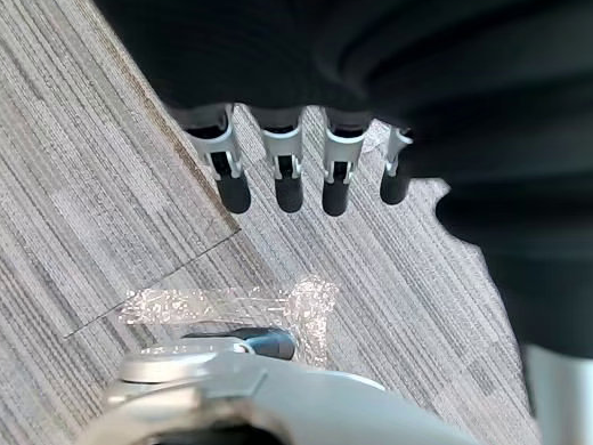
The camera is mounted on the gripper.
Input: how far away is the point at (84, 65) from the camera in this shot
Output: Somewhere near 57.7 cm.
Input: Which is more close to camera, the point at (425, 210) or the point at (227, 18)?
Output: The point at (227, 18) is nearer the lens.
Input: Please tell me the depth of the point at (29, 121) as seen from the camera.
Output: The camera is 55.7 cm from the point at (29, 121).
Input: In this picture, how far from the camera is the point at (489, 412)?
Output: 54.9 cm.
